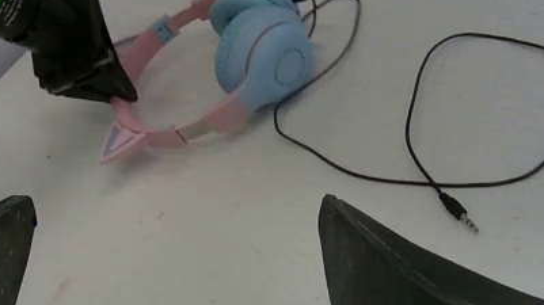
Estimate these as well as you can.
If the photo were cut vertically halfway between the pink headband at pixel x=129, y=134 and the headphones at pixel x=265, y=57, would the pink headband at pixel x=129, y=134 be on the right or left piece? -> left
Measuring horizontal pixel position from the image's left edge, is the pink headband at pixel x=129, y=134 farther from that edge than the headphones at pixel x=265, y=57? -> no
